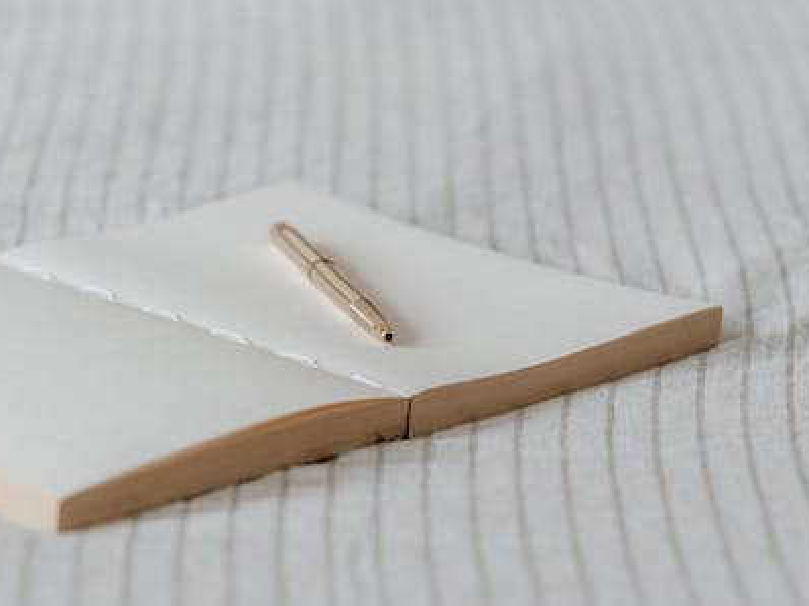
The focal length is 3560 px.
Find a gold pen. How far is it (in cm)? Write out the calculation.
Pixel: (330, 281)
Edge pixels: (271, 226), (393, 342)
Span in pixels = sqrt((393 - 271)^2 + (342 - 226)^2) = 168 px
Physical span ≈ 5.6 cm
Depth = focal length * physical span / span in pixels = 3560 * 5.6 / 168 = 118.7 cm
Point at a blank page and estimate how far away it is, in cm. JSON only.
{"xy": [385, 263], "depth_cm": 123.5}
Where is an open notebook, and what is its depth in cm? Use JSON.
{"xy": [167, 356], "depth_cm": 112.1}
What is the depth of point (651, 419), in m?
1.145
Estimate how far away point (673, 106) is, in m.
1.502
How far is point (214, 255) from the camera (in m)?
1.234
